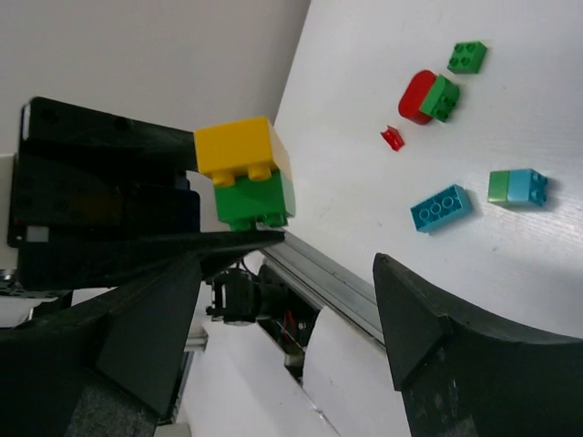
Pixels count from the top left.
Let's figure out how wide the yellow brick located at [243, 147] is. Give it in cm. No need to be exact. About 2 centimetres.
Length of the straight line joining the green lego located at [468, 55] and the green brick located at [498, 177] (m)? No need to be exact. About 0.16 metres.
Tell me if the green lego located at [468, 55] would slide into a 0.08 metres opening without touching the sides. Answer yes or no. Yes.
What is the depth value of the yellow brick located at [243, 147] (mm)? About 147 millimetres.
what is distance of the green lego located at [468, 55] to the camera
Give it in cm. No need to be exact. About 41 centimetres.
